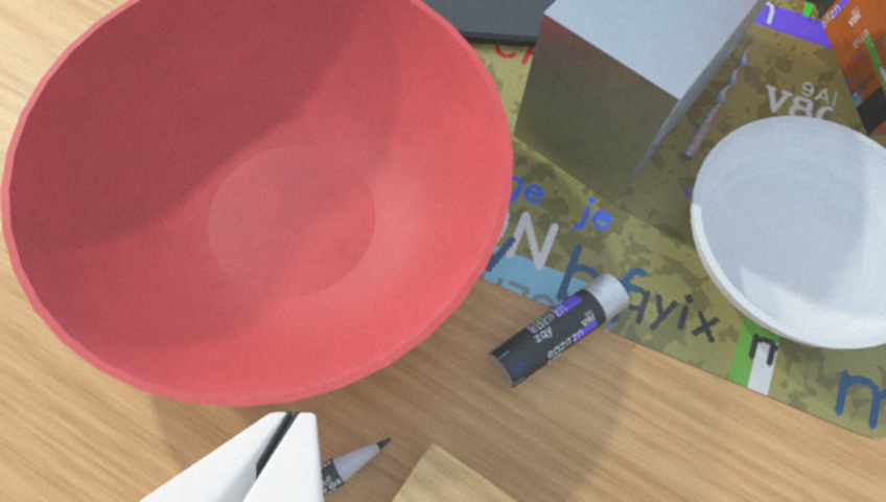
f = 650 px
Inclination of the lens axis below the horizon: 68 degrees
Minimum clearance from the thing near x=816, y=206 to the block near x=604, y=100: 0.021 m
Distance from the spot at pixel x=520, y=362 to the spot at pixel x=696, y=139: 0.152 m
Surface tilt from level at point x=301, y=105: 36 degrees
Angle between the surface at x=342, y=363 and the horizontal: 57 degrees
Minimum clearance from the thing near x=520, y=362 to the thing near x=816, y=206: 0.035 m
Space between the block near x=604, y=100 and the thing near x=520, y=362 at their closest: 0.042 m
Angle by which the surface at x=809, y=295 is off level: 0 degrees
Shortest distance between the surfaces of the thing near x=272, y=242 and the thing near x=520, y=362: 0.035 m
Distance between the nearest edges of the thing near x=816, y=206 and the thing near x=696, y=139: 0.019 m
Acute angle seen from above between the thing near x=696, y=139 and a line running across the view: 56 degrees
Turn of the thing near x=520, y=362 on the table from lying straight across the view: 35 degrees
